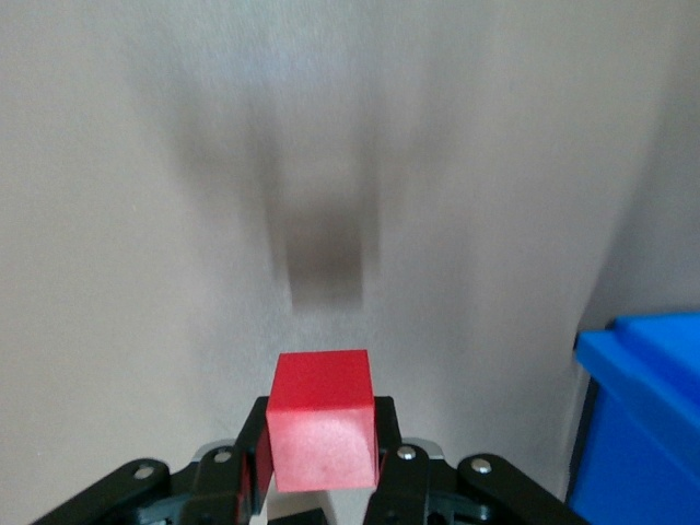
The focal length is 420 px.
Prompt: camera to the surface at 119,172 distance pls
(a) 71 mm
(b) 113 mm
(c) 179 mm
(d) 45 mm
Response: (c)

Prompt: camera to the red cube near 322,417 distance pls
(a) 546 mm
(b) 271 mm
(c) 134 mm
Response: (c)

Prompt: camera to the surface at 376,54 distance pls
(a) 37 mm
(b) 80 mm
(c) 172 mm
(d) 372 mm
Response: (c)

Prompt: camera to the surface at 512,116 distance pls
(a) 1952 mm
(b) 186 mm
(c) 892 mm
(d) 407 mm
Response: (b)

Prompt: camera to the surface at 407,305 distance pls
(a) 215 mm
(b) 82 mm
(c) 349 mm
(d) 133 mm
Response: (a)

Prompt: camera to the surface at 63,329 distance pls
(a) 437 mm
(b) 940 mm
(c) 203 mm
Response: (c)

